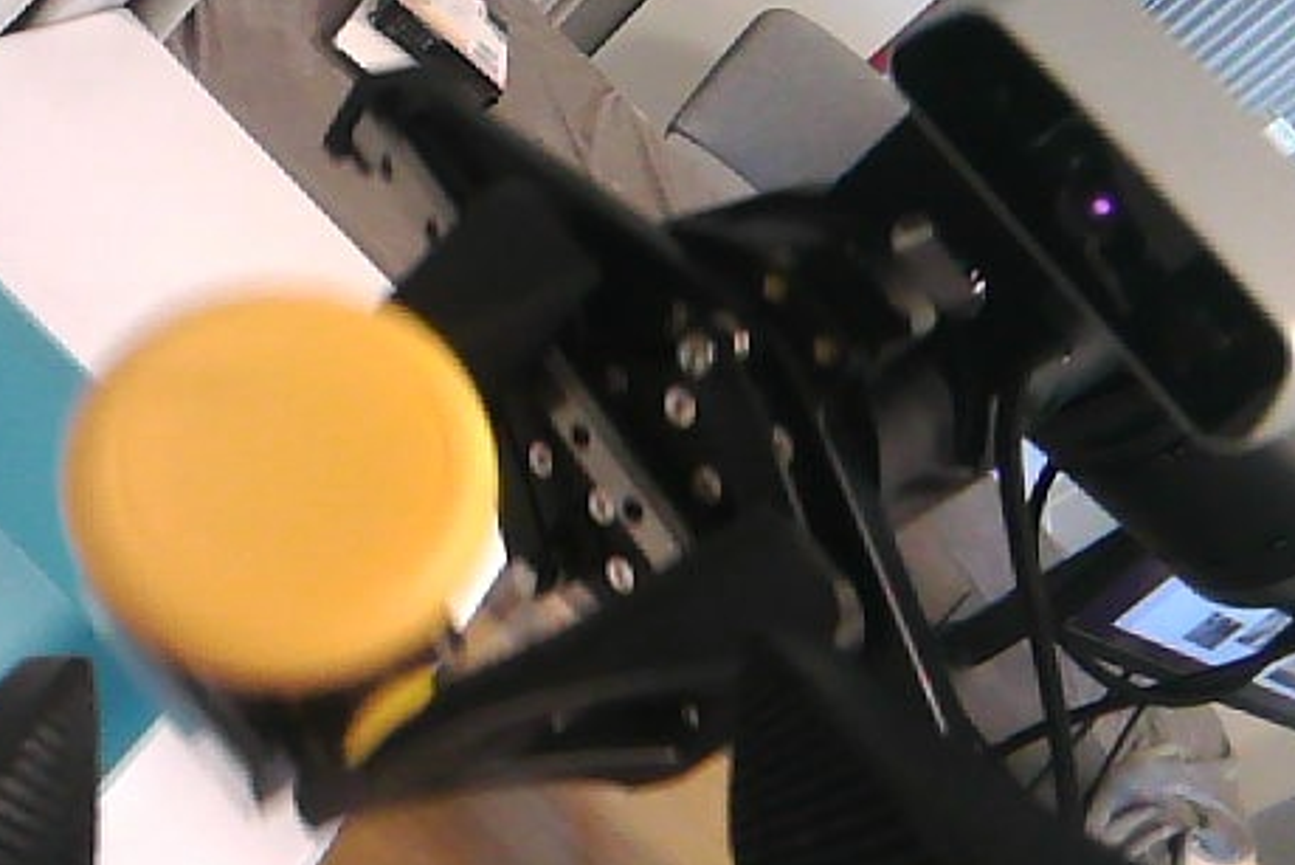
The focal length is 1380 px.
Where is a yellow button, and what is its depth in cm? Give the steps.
Pixel: (280, 469)
Edges: (66, 473), (494, 516)
Size in pixels = √((494 - 66)² + (516 - 473)²) = 430 px
Actual size ≈ 5.2 cm
Distance = focal length · actual size / size in pixels = 1380 · 5.2 / 430 = 16.7 cm
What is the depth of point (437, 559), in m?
0.165
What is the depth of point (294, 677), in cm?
16.0
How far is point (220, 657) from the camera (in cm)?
15.8
